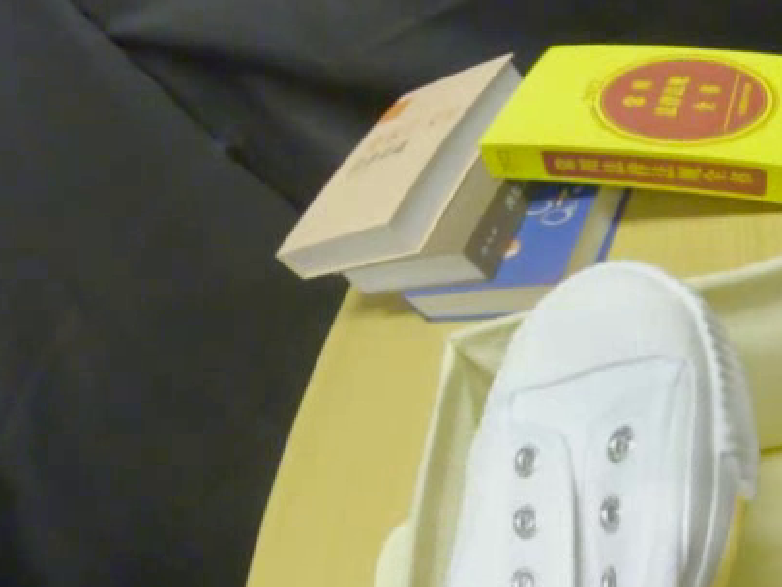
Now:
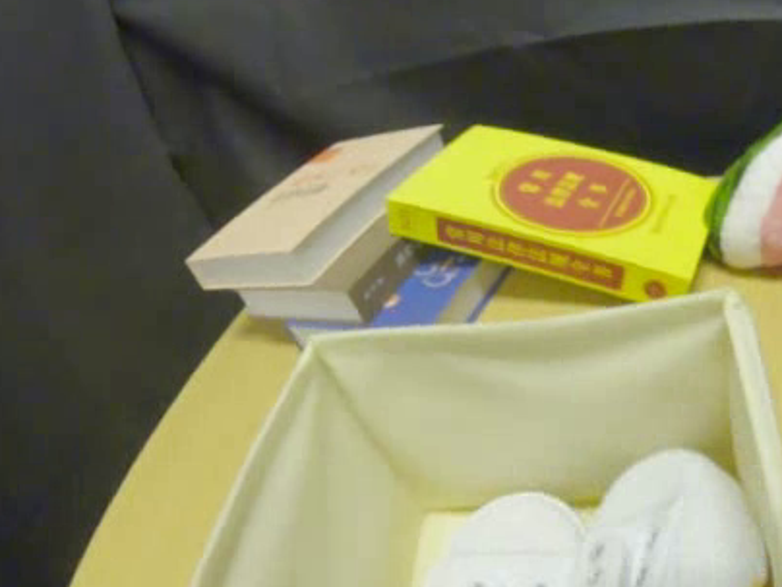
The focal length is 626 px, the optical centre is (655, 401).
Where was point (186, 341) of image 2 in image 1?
[300, 332]
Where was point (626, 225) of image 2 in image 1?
[752, 124]
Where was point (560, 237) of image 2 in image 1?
[684, 148]
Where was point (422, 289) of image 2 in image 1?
[542, 230]
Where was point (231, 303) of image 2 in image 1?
[336, 285]
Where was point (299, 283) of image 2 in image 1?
[406, 253]
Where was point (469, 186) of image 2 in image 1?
[566, 112]
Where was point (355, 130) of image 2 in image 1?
[419, 78]
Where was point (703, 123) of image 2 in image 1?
out of view
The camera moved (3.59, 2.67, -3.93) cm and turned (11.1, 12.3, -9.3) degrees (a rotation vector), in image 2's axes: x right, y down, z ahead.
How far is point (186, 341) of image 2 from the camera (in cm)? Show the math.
In image 1: (300, 332)
Lens distortion: too large to triangulate
Depth ≈ 77.1 cm
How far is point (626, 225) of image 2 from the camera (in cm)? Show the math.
In image 1: (752, 124)
Lens distortion: too large to triangulate
Depth ≈ 47.1 cm
